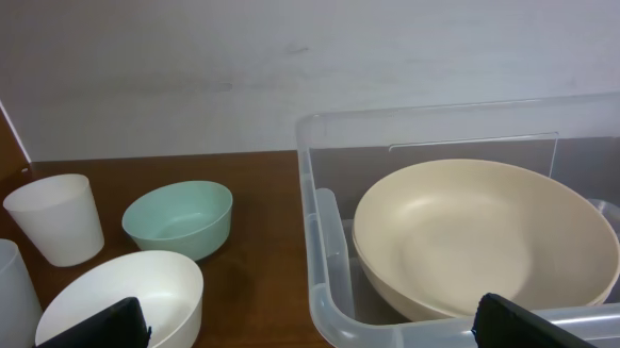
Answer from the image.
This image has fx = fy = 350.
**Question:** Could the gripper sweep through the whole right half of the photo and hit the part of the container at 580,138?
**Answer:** Yes.

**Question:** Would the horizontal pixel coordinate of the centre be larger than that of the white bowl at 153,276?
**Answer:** Yes.

